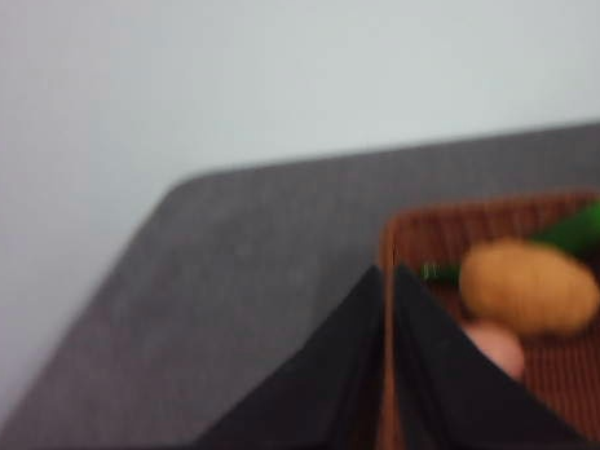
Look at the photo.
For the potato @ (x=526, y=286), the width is 6.0 centimetres.
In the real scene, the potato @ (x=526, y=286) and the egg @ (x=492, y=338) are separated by 4.3 centimetres, point to point.
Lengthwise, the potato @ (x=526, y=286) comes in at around 9.0 centimetres.
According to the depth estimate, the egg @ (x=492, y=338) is 36.0 centimetres from the camera.
